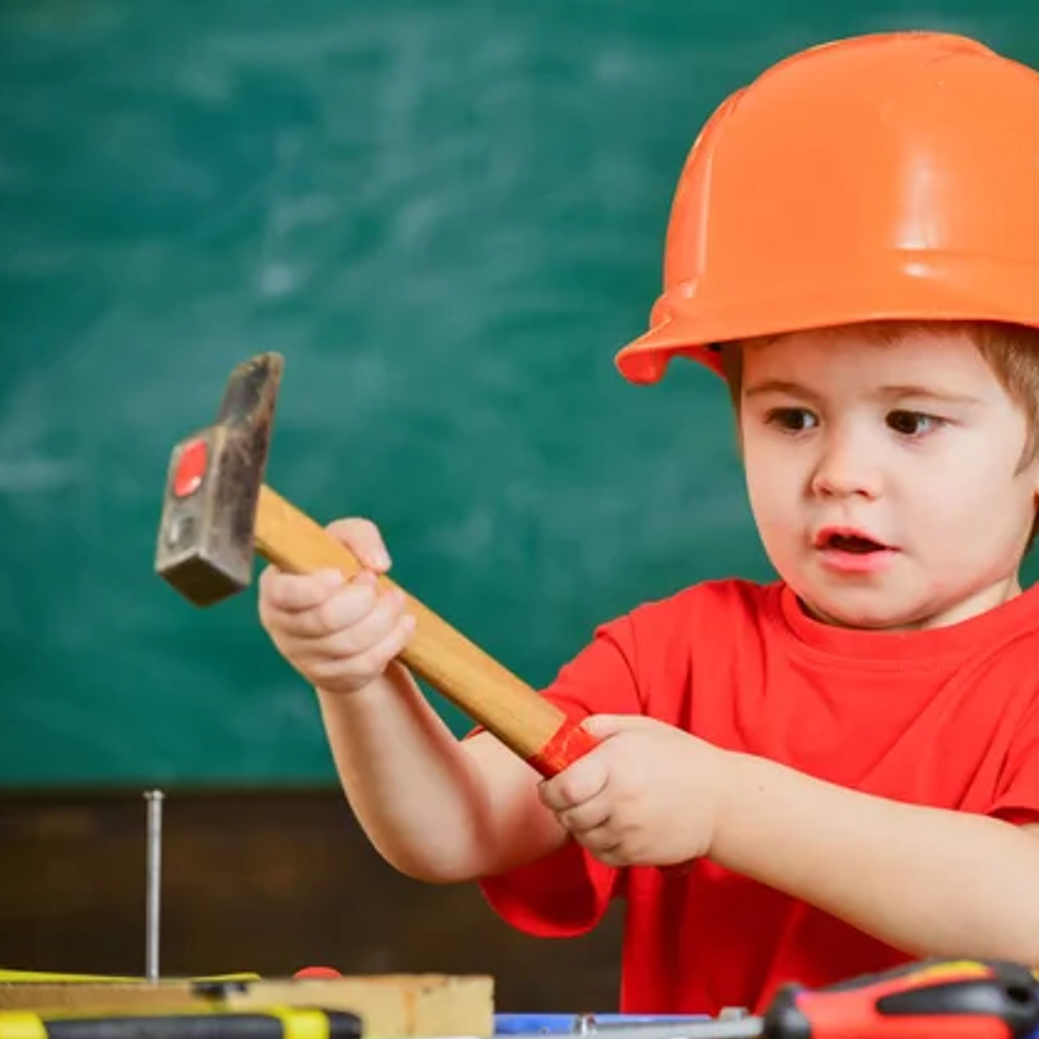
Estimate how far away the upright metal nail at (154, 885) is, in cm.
212.3
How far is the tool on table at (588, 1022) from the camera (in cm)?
205.0
